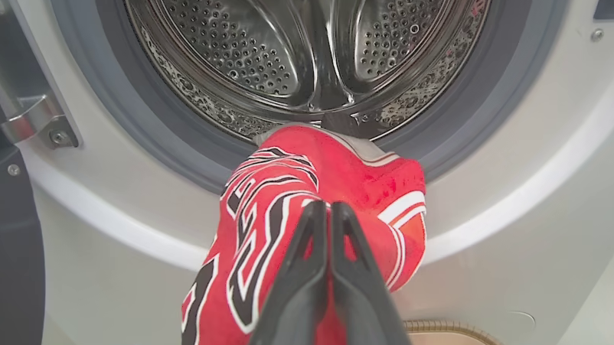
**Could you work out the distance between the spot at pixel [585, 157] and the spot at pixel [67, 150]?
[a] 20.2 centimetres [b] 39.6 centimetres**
b

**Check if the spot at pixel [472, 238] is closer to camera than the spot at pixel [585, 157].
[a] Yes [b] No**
b

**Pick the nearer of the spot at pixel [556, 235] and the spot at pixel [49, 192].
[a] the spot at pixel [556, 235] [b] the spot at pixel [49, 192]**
b

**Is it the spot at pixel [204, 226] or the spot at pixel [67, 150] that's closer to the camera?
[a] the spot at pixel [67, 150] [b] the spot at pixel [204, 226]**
a

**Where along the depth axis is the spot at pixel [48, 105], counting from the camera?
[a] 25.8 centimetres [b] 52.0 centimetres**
a

